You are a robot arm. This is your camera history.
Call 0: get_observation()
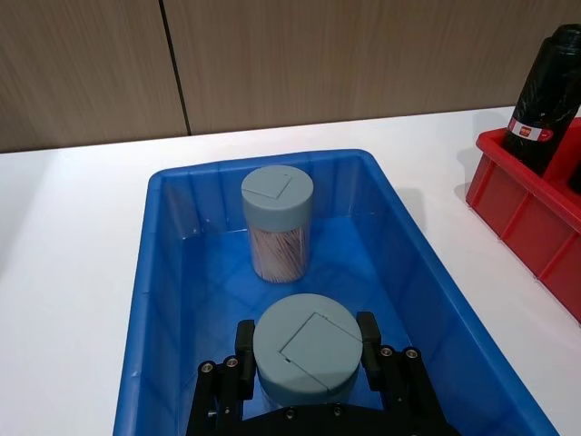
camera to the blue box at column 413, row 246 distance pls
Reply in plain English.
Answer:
8.9 inches.
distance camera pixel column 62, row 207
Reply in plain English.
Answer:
13.8 inches from the camera.
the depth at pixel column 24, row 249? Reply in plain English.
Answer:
That's 12.2 inches.
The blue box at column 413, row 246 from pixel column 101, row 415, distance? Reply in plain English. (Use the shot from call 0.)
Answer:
That's roughly 8.5 inches.
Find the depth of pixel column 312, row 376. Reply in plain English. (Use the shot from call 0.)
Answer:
About 6.2 inches from the camera.
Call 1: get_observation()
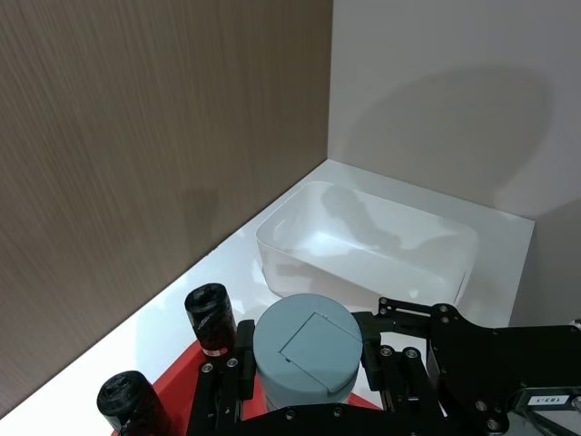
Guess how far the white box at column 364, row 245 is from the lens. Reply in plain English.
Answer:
About 26.7 inches.
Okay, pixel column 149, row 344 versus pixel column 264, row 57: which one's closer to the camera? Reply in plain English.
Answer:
The closer one is pixel column 149, row 344.
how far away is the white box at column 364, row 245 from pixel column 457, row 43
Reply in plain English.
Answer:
Roughly 16.3 inches in a straight line.
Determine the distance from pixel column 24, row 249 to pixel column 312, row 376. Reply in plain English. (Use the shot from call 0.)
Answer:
I'd say 11.4 inches.
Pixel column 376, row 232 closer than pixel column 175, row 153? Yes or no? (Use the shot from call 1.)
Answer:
no
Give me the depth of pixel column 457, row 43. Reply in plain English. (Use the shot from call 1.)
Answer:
25.8 inches or so.
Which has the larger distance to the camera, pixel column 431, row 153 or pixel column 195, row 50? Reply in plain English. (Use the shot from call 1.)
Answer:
Pixel column 431, row 153 is farther.
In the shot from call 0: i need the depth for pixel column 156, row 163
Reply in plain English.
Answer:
Depth: 16.2 inches.
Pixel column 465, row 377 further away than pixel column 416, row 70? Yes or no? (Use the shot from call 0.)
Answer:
no
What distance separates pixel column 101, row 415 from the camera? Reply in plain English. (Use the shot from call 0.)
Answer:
I'd estimate 8.4 inches.
